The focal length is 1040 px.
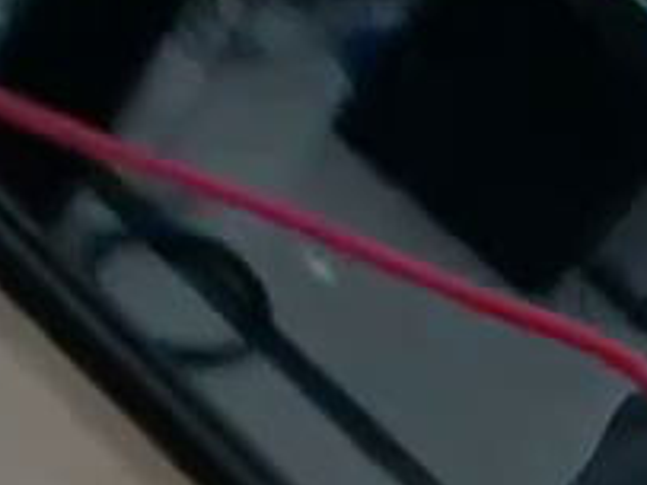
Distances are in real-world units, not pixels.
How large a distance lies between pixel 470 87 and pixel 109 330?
1.70m

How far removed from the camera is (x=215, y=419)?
0.43m

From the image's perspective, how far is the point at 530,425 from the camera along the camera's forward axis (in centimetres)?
188.6

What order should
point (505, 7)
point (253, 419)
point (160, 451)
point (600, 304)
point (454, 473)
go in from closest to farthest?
point (160, 451), point (253, 419), point (454, 473), point (505, 7), point (600, 304)

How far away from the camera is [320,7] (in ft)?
8.40

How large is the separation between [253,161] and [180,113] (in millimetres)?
155

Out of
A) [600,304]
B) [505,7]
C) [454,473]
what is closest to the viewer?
[454,473]

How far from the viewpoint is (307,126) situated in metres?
2.23

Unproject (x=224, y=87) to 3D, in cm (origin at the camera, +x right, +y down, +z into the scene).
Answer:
(-18.2, -30.6, 217.0)

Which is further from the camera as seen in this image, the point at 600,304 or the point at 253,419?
the point at 600,304

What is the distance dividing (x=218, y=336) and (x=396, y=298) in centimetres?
41.3

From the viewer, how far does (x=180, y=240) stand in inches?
69.79

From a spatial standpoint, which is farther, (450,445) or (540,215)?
(540,215)

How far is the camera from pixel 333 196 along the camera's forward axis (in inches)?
82.57

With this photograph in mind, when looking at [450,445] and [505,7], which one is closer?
[450,445]

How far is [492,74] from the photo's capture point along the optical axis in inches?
79.75

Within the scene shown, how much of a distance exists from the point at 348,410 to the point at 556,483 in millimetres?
417

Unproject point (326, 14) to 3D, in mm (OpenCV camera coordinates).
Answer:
(18, -546, 2561)

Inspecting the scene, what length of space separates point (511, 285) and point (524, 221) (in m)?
0.15

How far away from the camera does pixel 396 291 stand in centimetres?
196.9

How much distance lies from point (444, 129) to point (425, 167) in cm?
9.8

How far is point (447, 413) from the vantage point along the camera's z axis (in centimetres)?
179.1

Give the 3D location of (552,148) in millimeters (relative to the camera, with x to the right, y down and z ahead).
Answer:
(452, -188, 2019)
